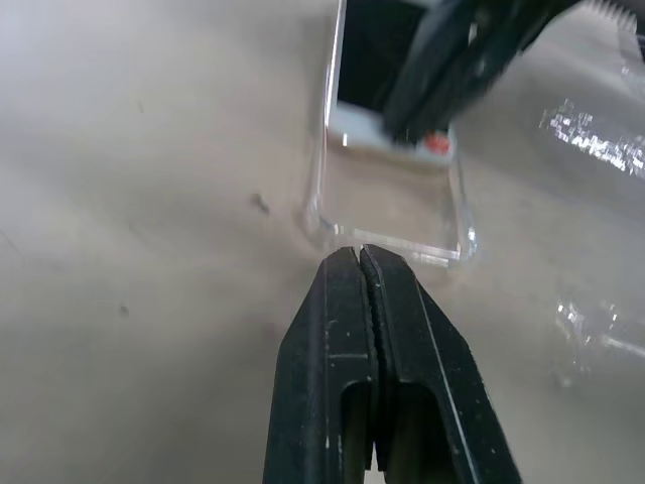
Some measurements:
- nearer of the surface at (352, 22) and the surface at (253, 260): the surface at (253, 260)
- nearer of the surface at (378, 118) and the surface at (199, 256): the surface at (199, 256)
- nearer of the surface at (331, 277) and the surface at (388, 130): the surface at (331, 277)
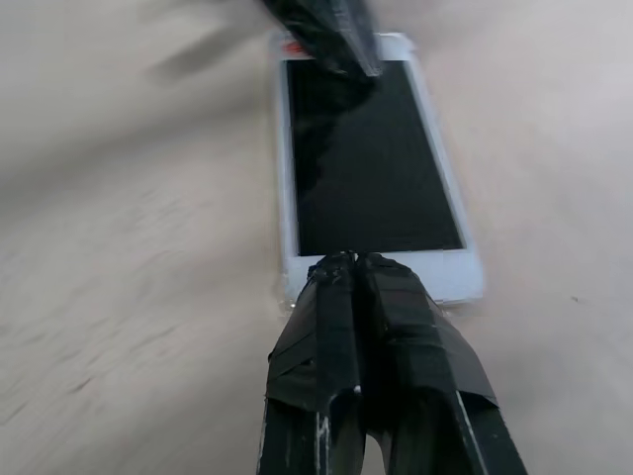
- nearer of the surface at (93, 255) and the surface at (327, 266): the surface at (327, 266)
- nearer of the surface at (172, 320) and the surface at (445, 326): the surface at (445, 326)
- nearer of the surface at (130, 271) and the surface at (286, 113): the surface at (130, 271)
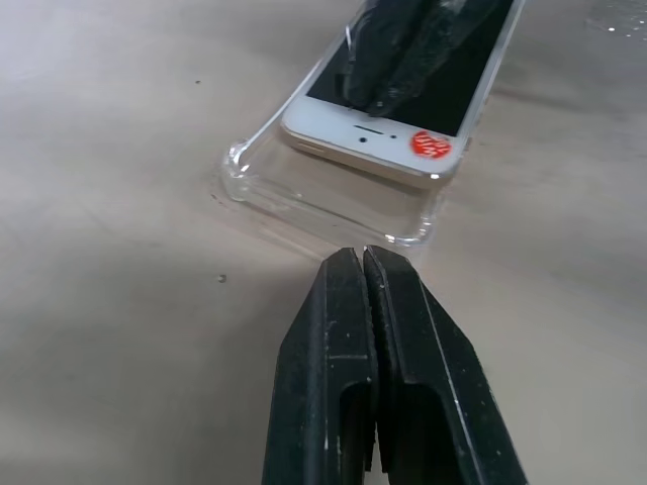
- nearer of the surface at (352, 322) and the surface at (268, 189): the surface at (352, 322)
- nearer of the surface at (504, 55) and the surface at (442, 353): the surface at (442, 353)
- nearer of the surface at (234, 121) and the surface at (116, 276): the surface at (116, 276)
